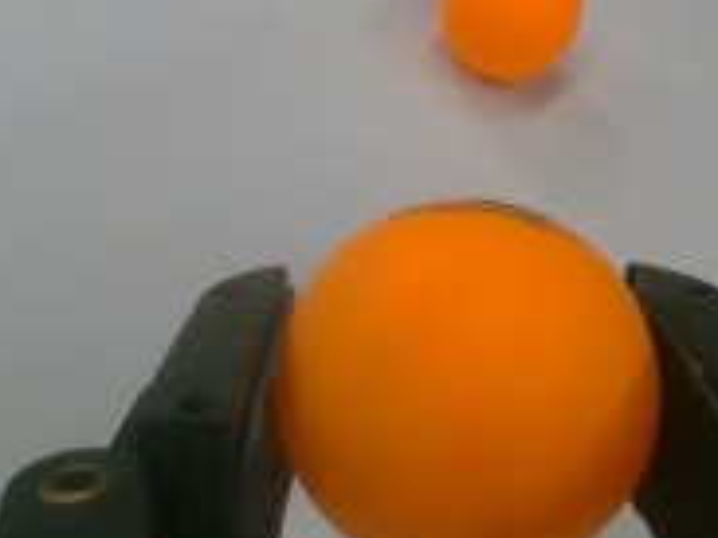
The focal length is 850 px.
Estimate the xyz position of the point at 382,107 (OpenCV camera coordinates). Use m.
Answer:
(0.007, -0.045, 0.241)

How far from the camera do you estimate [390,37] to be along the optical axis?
257 millimetres

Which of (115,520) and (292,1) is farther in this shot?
(292,1)

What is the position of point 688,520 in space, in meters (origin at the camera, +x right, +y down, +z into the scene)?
(0.031, 0.023, 0.078)

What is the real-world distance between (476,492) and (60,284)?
0.477 feet

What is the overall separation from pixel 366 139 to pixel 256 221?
0.042m

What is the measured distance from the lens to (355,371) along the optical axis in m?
0.077

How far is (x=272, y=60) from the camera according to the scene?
244mm

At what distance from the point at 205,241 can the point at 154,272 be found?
0.049ft

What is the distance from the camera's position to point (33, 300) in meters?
0.192

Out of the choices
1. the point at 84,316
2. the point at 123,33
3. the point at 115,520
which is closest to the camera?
the point at 115,520

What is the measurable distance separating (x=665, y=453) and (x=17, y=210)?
6.61 inches

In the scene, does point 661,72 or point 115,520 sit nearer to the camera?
point 115,520

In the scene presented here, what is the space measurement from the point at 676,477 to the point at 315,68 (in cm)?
18.6

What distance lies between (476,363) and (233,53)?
0.191 m

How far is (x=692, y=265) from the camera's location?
22.9 cm

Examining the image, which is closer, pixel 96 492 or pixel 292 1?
pixel 96 492

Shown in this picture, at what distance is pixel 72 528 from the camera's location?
63 mm

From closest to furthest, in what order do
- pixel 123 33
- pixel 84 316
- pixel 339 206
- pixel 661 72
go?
pixel 84 316 < pixel 339 206 < pixel 123 33 < pixel 661 72

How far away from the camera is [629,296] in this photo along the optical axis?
0.084 meters

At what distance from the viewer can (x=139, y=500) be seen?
0.066m

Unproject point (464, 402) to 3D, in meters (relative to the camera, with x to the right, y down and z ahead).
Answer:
(0.009, 0.011, 0.072)

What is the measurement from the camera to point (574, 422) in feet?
0.242
